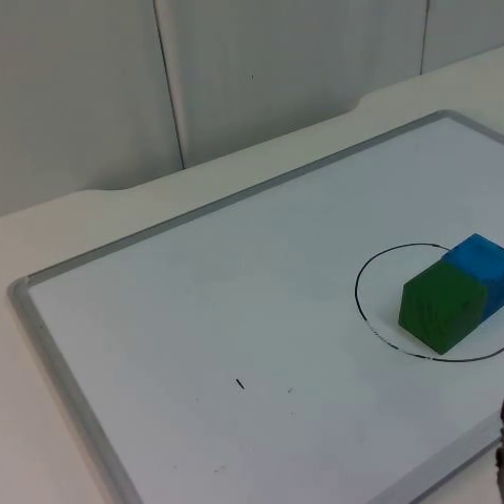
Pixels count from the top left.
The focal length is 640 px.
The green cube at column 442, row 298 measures seven centimetres across.
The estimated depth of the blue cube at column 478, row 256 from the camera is fifty-four centimetres.
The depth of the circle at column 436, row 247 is sixty-three centimetres.
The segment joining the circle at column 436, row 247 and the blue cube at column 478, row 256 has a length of nine centimetres.
